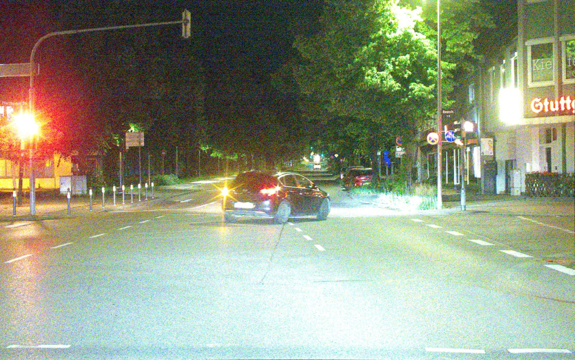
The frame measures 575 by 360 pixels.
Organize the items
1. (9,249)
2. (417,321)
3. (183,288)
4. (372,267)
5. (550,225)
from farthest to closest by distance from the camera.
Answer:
(550,225)
(9,249)
(372,267)
(183,288)
(417,321)

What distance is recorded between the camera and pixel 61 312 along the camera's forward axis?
10.7 meters

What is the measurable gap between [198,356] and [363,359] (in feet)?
4.30

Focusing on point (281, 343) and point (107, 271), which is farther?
point (107, 271)

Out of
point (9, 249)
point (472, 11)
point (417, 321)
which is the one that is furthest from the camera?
point (472, 11)

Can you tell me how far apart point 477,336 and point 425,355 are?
3.98 feet

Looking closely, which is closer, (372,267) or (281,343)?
(281,343)

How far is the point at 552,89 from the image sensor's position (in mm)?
39896

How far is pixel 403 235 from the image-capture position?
23.5 m

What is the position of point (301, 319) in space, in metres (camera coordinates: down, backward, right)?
(1.39, -10.08, 0.16)

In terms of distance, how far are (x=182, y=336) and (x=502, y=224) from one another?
19573 millimetres

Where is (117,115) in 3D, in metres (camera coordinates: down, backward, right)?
(-3.41, -58.35, -9.54)

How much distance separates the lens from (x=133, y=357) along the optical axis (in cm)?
802

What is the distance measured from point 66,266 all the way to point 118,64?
43.2 m

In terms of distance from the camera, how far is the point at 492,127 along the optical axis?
51211mm

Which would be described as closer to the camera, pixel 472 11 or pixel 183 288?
pixel 183 288

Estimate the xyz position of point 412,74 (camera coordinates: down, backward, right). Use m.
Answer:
(-3.81, -38.84, 4.79)

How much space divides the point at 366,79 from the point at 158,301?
3027cm

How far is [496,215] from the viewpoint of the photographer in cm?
3193

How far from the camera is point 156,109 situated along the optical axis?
67364mm

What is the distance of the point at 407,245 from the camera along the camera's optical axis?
67.5ft

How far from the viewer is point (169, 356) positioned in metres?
8.22

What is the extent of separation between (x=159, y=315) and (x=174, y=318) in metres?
0.34
